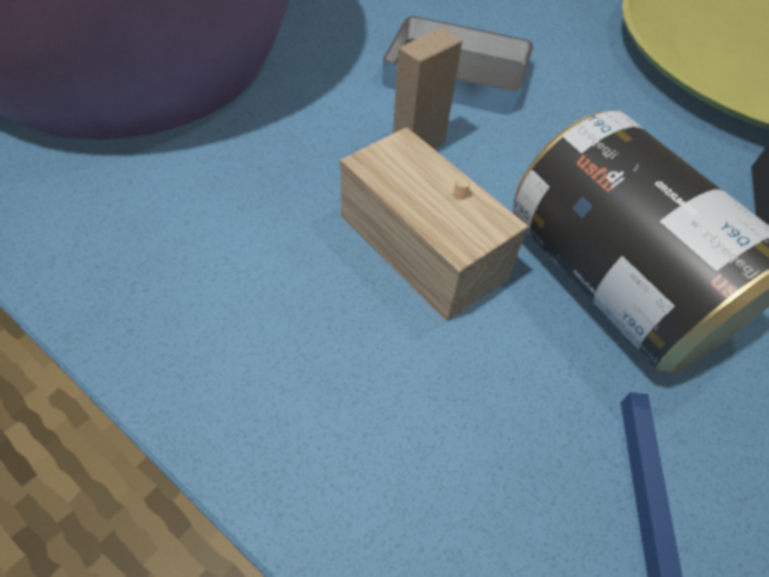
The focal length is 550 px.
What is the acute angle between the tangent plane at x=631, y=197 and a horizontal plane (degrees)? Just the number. 32
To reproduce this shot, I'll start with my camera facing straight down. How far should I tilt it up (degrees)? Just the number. 36
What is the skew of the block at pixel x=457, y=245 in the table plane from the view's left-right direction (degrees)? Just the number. 51
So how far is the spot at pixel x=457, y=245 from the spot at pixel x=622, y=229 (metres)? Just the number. 0.070
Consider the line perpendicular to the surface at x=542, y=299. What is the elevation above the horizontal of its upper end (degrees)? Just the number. 90
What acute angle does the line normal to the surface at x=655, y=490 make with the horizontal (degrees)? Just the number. 89
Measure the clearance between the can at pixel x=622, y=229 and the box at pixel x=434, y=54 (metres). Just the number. 0.075
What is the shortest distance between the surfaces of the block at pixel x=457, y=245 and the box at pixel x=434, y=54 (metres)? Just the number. 0.017
